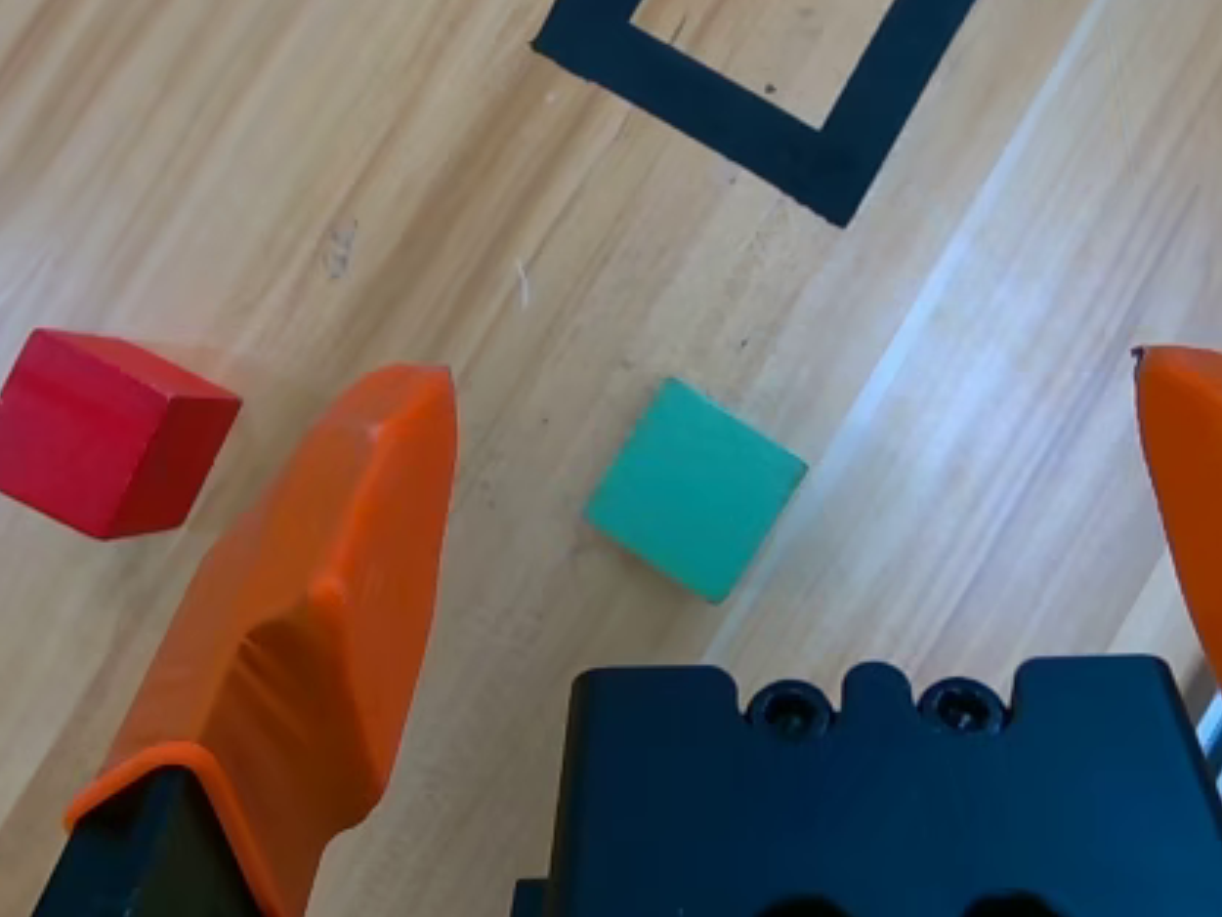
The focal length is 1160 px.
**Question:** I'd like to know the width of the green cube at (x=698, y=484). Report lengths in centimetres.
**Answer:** About 4.0 cm

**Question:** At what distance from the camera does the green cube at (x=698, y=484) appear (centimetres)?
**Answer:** About 27.4 cm

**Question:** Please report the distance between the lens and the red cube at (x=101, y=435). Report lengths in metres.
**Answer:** About 0.279 m

